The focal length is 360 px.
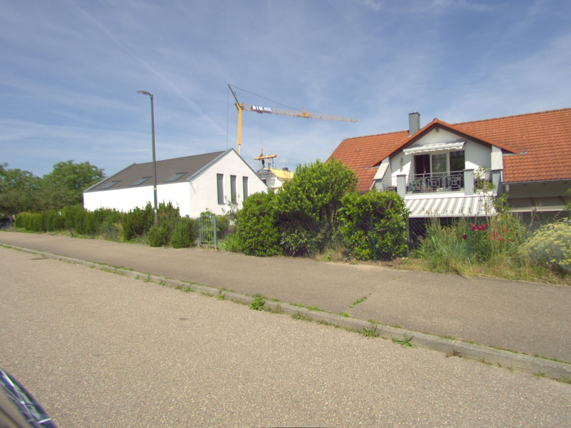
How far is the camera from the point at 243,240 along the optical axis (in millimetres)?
10845

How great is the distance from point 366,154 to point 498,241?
1416 cm

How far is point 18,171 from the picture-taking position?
42177mm

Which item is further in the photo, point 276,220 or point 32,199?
point 32,199

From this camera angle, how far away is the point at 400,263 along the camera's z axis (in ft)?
26.6

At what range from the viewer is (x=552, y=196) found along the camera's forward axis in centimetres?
1420

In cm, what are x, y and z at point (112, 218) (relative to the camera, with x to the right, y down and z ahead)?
(-939, 21, 1966)

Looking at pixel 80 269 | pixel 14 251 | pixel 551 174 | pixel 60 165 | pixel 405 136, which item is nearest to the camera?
pixel 80 269

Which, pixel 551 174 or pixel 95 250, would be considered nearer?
pixel 551 174

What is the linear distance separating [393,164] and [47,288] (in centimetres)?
1554

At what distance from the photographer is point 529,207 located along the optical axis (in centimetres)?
1464

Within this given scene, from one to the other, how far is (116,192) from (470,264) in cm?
2792

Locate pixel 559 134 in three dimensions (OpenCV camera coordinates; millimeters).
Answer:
(12198, -3450, 15403)

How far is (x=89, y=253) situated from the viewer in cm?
1376

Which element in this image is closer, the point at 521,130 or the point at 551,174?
the point at 551,174

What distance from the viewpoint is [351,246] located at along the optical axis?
350 inches

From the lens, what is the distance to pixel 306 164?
10032 millimetres

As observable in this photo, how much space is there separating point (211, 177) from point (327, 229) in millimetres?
18029

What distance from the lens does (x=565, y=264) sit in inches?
231

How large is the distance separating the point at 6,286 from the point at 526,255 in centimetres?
1077

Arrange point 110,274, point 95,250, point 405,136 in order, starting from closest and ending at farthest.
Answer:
point 110,274 → point 95,250 → point 405,136

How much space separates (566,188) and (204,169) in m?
21.4

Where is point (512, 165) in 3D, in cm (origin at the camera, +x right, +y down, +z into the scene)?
(930, -192, 1427)
